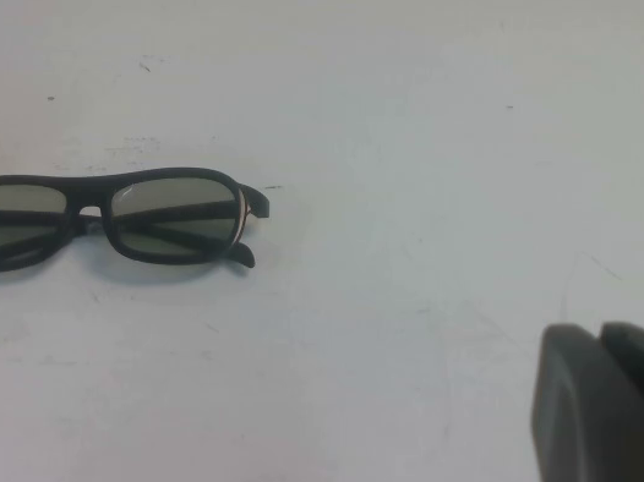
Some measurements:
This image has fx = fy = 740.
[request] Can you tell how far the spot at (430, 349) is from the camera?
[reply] 12.3 inches
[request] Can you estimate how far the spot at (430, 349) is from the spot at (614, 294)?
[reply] 3.5 inches
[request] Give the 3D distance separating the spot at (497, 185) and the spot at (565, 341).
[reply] 11.5 inches
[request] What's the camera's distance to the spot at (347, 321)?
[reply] 12.7 inches
